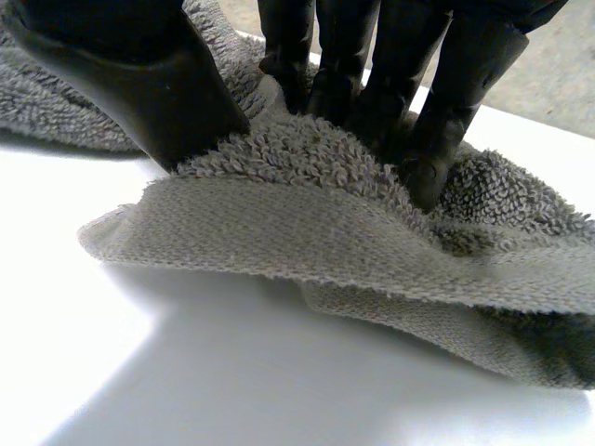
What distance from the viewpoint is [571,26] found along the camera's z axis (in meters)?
0.495

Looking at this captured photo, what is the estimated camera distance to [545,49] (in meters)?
0.516

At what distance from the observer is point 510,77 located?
0.546 m

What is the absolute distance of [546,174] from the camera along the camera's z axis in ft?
1.344

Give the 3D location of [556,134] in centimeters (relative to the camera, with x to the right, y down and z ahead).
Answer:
(37.6, -12.3, 52.1)

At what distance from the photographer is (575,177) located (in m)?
0.417

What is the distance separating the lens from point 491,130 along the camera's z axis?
0.486 metres

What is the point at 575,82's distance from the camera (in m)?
0.518

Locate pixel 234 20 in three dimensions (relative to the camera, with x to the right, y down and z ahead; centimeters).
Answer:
(-10.9, -36.6, 66.9)

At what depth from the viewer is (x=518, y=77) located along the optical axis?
54.2 centimetres

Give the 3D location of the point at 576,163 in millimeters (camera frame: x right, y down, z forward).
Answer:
(352, -71, 451)

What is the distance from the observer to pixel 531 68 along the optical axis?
1.742 ft

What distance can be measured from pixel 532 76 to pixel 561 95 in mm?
50
